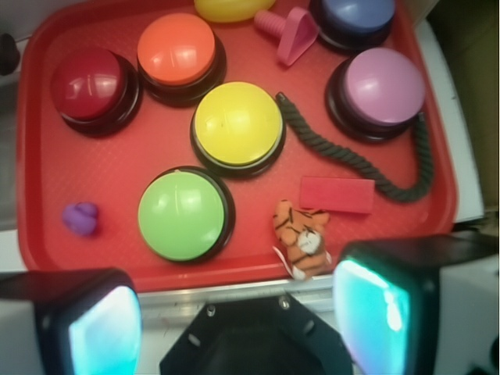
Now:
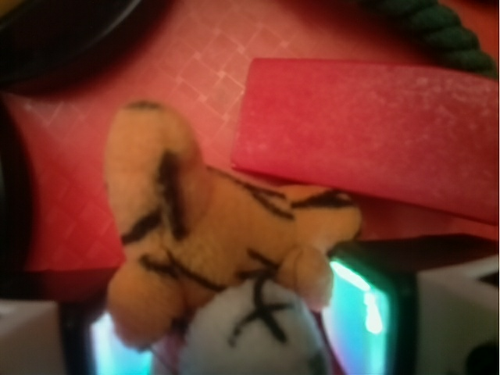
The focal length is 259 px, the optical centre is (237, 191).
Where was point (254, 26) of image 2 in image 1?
[303, 162]
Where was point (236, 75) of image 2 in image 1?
[299, 176]
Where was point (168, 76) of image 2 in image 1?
[279, 176]
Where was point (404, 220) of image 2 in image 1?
[352, 218]
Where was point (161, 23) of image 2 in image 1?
[276, 160]
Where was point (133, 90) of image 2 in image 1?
[268, 181]
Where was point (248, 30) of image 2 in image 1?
[302, 163]
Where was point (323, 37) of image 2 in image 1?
[324, 164]
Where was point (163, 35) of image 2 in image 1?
[277, 164]
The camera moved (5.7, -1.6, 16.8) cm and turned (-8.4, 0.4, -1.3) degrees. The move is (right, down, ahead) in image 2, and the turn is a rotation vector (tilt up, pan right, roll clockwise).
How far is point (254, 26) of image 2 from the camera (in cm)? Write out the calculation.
Match in image 1: (303, 162)
Lens distortion: small
With the camera's turn undone = (303, 162) rotated by (8.4, -0.4, 1.3) degrees = (304, 124)
Shift in y = 124 - 26 = 98 px
Pixels from centre = 124 - 191 = -67 px
Depth = (focal length * move down - pixels from centre * move ahead) / shift = (259 * (-1.6) - (-67) * 16.8) / 98 = (-414.4 - (-1125.6)) / 98 = 711.2 / 98 = 7.3 cm
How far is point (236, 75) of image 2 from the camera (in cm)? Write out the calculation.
Match in image 1: (299, 176)
Lens distortion: small
With the camera's turn undone = (299, 176) rotated by (8.4, -0.4, 1.3) degrees = (299, 139)
Shift in y = 139 - 75 = 64 px
Pixels from centre = 139 - 191 = -52 px
Depth = (focal length * move down - pixels from centre * move ahead) / shift = (259 * (-1.6) - (-52) * 16.8) / 64 = (-414.4 - (-873.6)) / 64 = 459.2 / 64 = 7.2 cm
